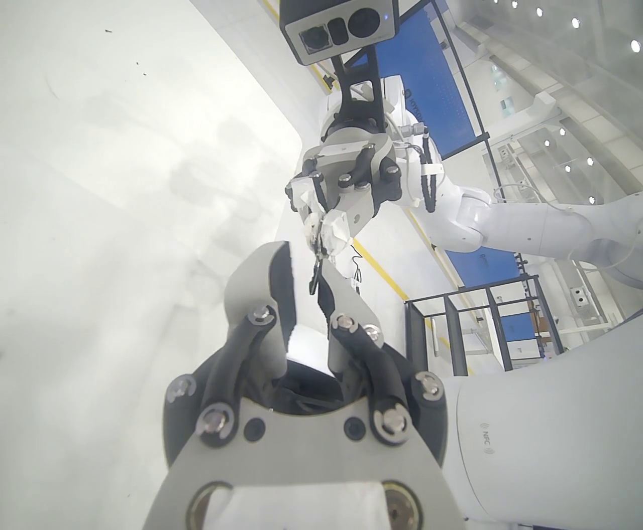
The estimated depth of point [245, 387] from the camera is 7 cm.
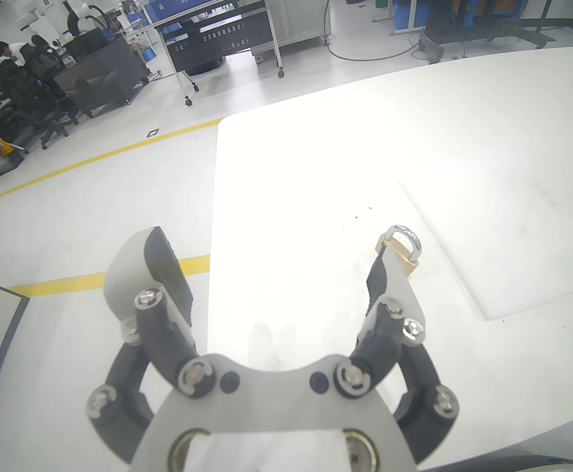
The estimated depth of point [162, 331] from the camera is 7 cm.
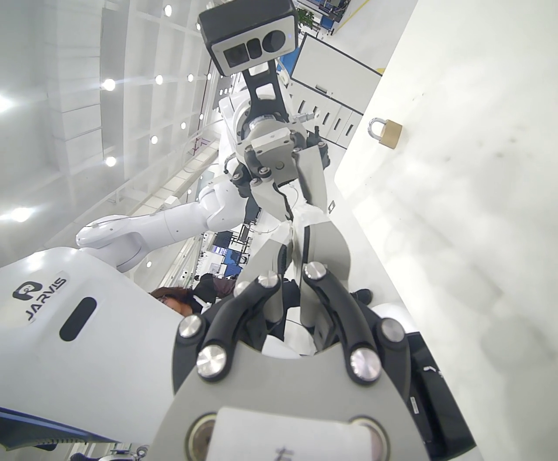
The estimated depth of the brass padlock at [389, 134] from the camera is 38 cm.
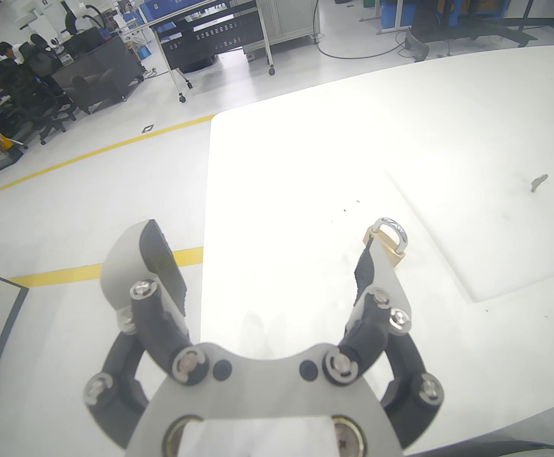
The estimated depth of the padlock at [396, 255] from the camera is 21 cm.
